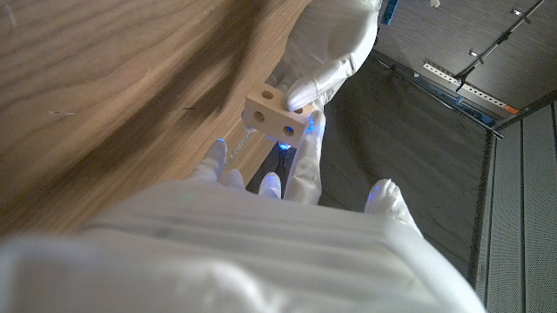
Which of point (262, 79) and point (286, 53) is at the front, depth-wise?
Between point (262, 79) and point (286, 53), the one closer to the camera is point (286, 53).

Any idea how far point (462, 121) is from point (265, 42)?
The direct distance between point (462, 121) and point (265, 42) works out to 43.0 inches.

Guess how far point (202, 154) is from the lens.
In this image, the depth of point (202, 154) is roughly 12.4 inches.

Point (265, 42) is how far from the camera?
From the lens, point (265, 42) is about 12.6 inches away.

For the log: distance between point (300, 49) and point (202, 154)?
Taking depth into account, point (300, 49) and point (202, 154) are 8.1 inches apart.

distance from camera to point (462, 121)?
Point (462, 121) sits 36.9 inches from the camera.

